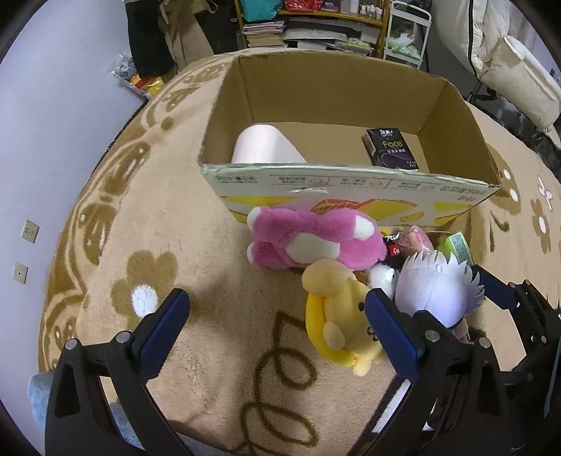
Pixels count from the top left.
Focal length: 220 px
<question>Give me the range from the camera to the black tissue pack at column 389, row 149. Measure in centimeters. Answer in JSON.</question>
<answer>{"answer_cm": 21.2}</answer>
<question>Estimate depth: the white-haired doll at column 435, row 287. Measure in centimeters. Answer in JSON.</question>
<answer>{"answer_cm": 11.5}</answer>
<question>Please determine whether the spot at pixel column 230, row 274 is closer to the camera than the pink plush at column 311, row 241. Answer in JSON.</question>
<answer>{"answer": false}</answer>
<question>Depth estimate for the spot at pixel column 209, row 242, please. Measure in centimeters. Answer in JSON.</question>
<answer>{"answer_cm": 22.0}</answer>
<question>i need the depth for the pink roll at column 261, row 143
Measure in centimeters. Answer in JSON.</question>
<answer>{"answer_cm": 16.1}</answer>
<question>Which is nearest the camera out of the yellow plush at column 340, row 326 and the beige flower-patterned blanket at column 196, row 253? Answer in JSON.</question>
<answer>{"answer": "yellow plush"}</answer>
